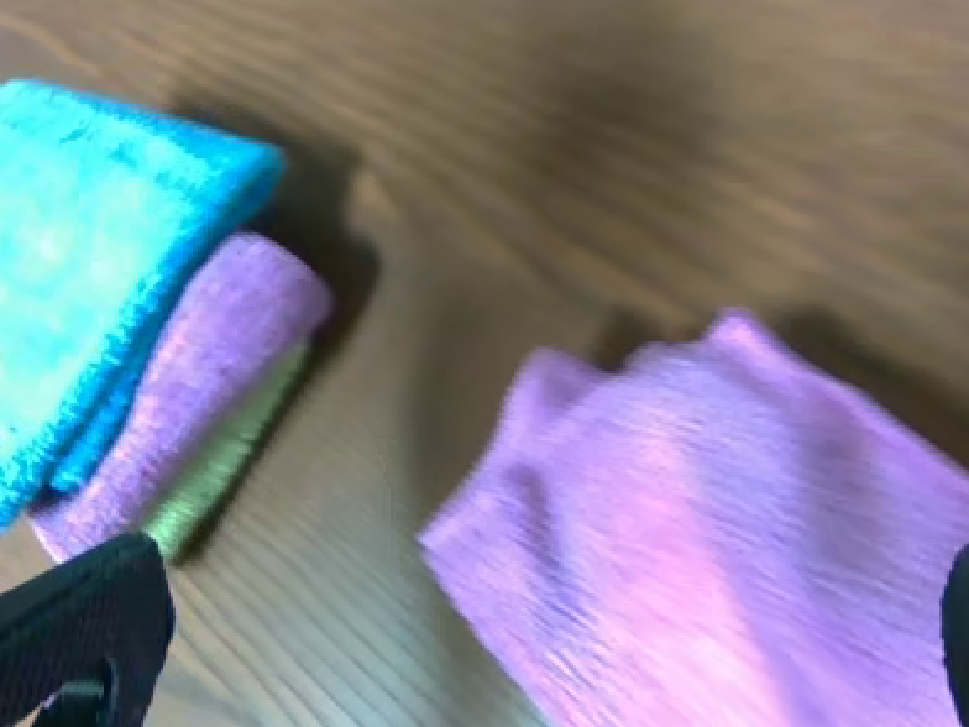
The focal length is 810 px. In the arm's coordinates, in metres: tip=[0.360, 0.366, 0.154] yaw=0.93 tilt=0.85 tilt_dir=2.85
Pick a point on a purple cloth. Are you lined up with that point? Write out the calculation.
Purple cloth: pixel (253, 307)
Spot straight below the gripper: (715, 606)
Gap right in the picture ≈ -0.155 m
Gap up in the picture ≈ 0.098 m
Picture right, in the arm's axes = (cos(yaw), sin(yaw)) = (cos(0.93), sin(0.93)) = (0.598, 0.802)
Picture up, in the arm's axes = (-sin(yaw), cos(yaw)) = (-0.802, 0.598)
Move = gap right · picture right + gap up · picture up = -0.155 · (0.598, 0.802) + 0.098 · (-0.802, 0.598) = (-0.171, -0.066) m
Goal = tip + move = (0.360, 0.366) + (-0.171, -0.066) = (0.189, 0.300) m
Distance to move = √((-0.171)² + (-0.066)²) = 0.183 m
Lined up (within 0.02 m)? 0.183 ≥ 0.02, so no
